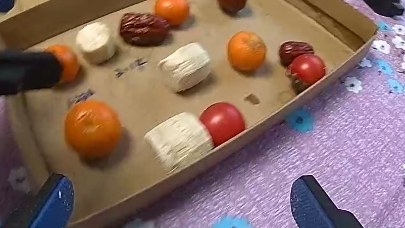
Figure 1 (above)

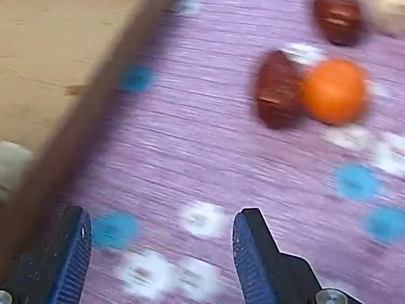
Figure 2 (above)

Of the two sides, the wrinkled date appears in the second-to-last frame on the left.
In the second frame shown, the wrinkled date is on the right.
